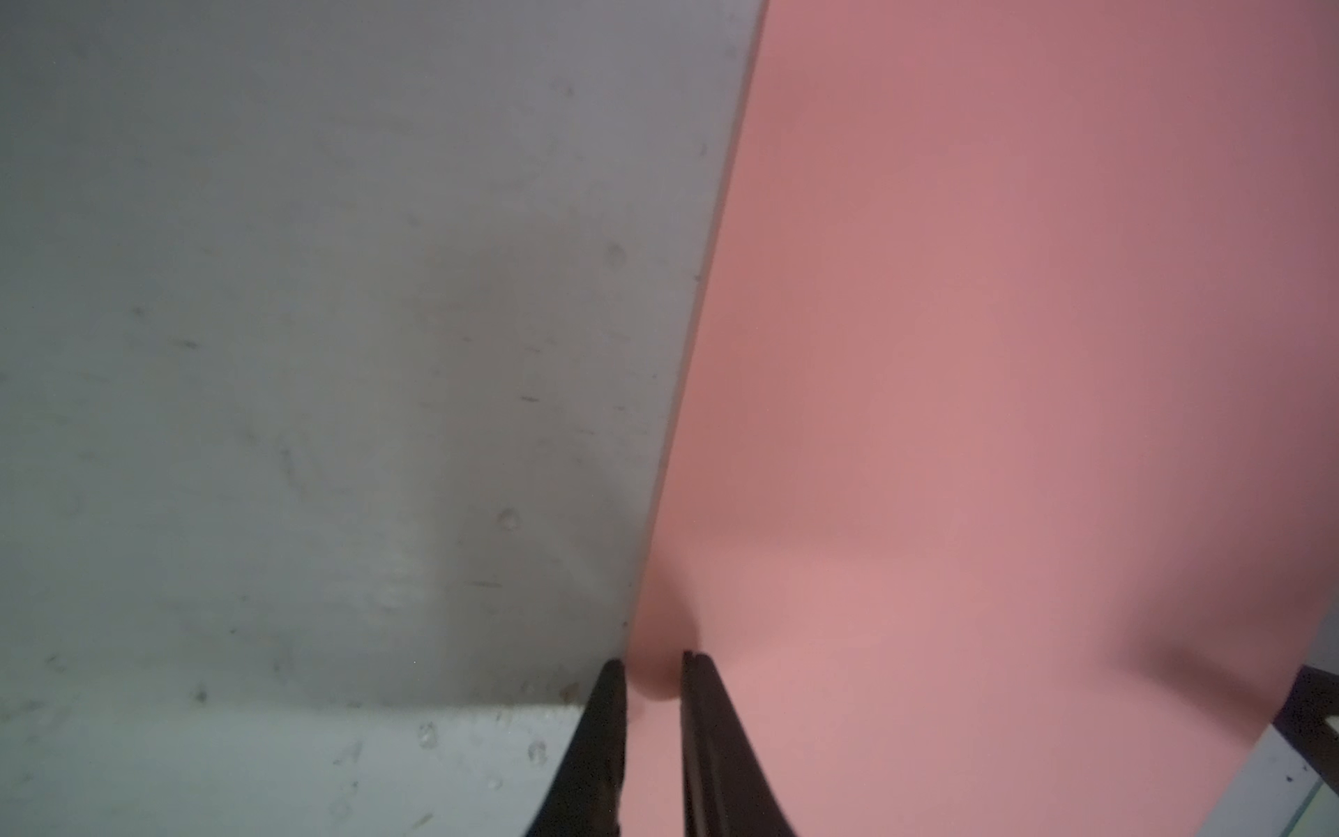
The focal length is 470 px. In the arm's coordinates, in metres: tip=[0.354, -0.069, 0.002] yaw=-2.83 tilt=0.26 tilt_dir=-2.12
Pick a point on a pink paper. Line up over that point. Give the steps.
Pink paper: at (997, 536)
Going straight down, the gripper lands at: (662, 677)
Error right in the picture: about 0.072 m
Error up in the picture: about 0.024 m
Picture right, in the arm's axes = (cos(yaw), sin(yaw)) = (cos(-2.83), sin(-2.83)) = (-0.952, -0.307)
Picture up, in the arm's axes = (-sin(yaw), cos(yaw)) = (0.307, -0.952)
Move = error right * picture right + error up * picture up = 0.072 * (-0.952, -0.307) + 0.024 * (0.307, -0.952) = (-0.061, -0.045) m
Goal = tip + move = (0.354, -0.069) + (-0.061, -0.045) = (0.293, -0.114) m
Distance to move = sqrt((-0.061)^2 + (-0.045)^2) = 0.076 m
Lined up before moving (within 0.02 m)? 0.076 >= 0.02, so no
